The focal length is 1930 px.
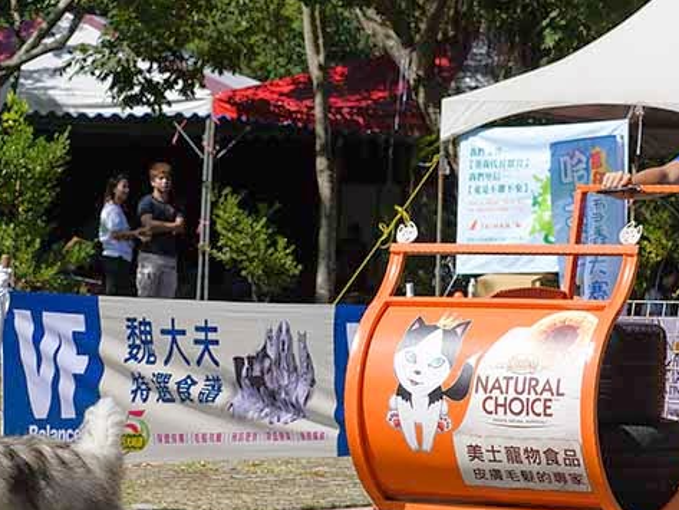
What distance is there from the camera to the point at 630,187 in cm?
865

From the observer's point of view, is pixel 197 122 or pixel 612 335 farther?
pixel 197 122

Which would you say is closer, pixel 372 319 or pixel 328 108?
pixel 372 319

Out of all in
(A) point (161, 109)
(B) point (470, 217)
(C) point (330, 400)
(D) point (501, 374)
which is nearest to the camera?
(D) point (501, 374)

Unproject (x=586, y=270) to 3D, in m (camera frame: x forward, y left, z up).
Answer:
(12.59, -1.60, -0.10)

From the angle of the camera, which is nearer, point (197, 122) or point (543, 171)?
point (543, 171)

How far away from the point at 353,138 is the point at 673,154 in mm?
8188

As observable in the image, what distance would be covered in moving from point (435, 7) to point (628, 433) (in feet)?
61.7

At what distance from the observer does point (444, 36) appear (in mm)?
30159

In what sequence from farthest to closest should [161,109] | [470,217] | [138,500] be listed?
[161,109] > [470,217] > [138,500]

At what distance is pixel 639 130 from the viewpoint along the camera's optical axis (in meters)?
16.3

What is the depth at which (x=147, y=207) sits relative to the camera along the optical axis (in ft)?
66.3

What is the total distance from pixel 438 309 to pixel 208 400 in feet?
19.2

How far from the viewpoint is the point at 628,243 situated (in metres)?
7.82

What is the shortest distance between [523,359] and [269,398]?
22.0ft

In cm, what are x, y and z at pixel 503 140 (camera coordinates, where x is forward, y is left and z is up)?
(1773, -150, 105)

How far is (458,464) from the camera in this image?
7.92 meters

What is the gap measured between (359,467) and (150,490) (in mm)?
4910

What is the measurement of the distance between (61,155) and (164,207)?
1322mm

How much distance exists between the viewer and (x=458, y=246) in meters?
8.08

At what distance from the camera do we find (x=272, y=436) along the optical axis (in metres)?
14.4

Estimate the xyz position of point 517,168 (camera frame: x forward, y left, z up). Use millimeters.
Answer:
(17564, -1612, 781)

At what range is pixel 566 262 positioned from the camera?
913 cm
